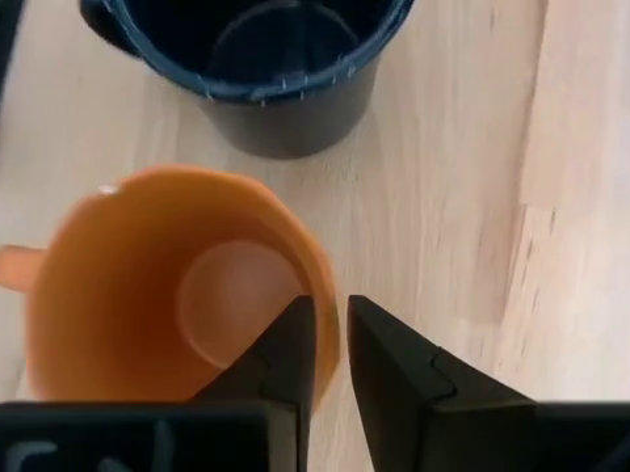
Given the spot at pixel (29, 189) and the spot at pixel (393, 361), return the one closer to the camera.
the spot at pixel (393, 361)
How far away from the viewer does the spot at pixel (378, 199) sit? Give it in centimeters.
approximately 21.9cm
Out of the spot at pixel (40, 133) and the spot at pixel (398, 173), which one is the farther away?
the spot at pixel (40, 133)
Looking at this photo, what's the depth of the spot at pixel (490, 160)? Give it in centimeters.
approximately 26.0cm
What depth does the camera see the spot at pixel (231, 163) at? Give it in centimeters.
approximately 25.6cm
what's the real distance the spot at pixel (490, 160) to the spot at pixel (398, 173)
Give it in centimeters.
approximately 7.6cm
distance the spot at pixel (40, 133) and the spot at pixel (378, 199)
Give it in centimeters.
approximately 22.3cm
